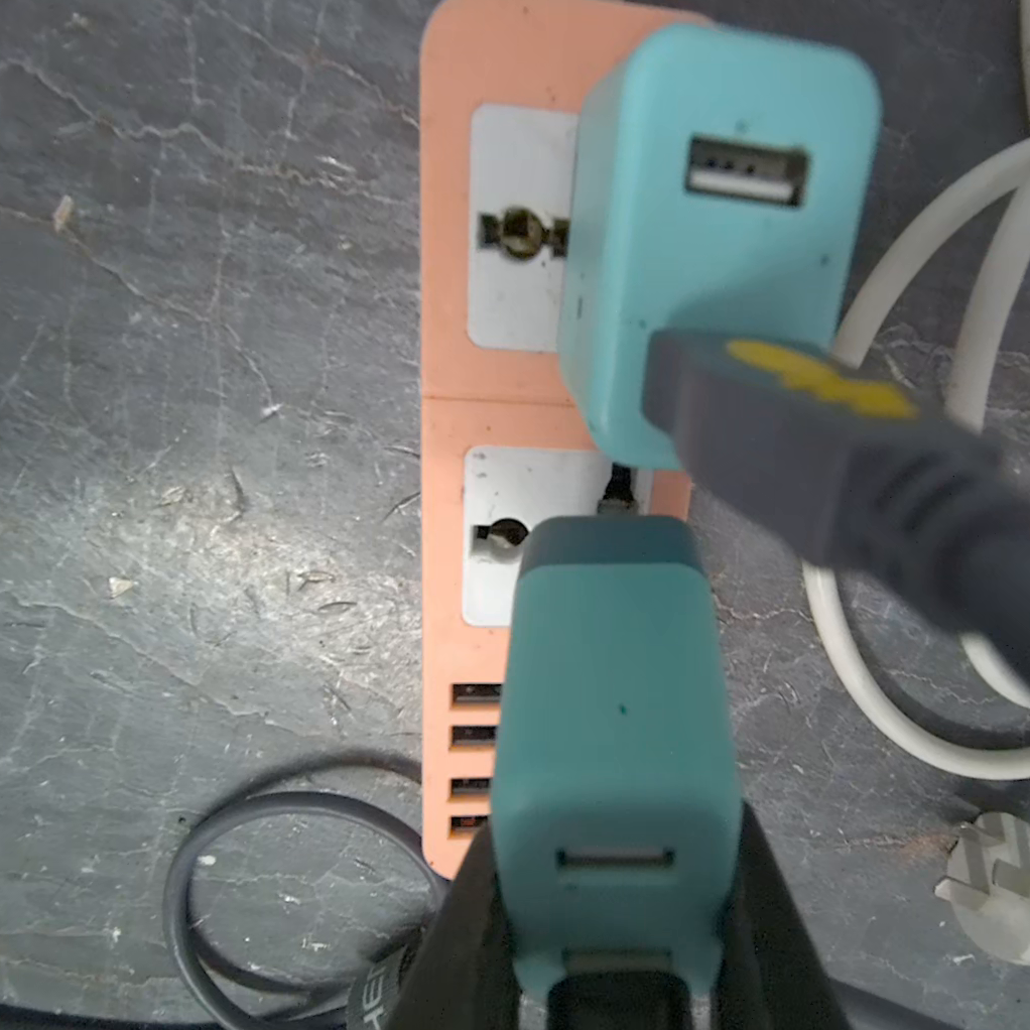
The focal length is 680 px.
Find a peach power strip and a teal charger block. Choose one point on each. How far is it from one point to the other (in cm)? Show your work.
Peach power strip: pixel (516, 55), depth ≈ 9.9 cm
Teal charger block: pixel (617, 781), depth ≈ 6.8 cm
Difference across the image ≈ 8.8 cm
Depth difference = 9.9 - 6.8 = 3.1 cm
Distance = √(difference across the image² + depth difference²) = √(8.8² + 3.1²) = 9.3 cm
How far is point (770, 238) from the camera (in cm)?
6.7
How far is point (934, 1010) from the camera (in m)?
0.236
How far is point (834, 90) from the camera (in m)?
0.064
